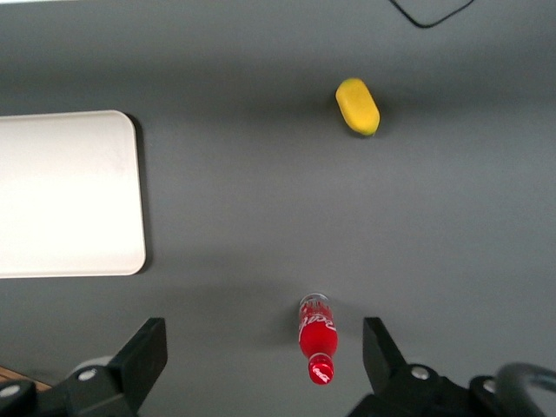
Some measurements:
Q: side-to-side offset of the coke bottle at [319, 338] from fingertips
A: 5cm right.
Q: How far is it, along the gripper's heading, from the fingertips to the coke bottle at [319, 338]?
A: About 25cm, forward only.
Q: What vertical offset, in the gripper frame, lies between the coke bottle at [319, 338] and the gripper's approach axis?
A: The coke bottle at [319, 338] is 14cm down.
